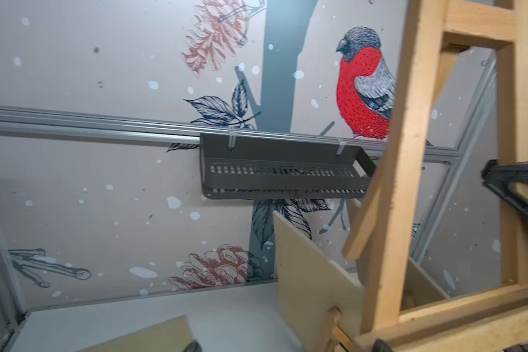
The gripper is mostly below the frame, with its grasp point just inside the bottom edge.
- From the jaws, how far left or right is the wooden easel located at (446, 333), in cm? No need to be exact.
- The arm's lateral step to align the jaws with the wooden easel located at (446, 333) is 10 centimetres right.
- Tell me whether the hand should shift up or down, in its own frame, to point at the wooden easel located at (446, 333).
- In the tool frame, the vertical direction toward the wooden easel located at (446, 333) is down.
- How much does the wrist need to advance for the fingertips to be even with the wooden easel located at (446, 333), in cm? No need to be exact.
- The forward distance from the fingertips along the gripper's pointing direction to the wooden easel located at (446, 333) is 4 centimetres.
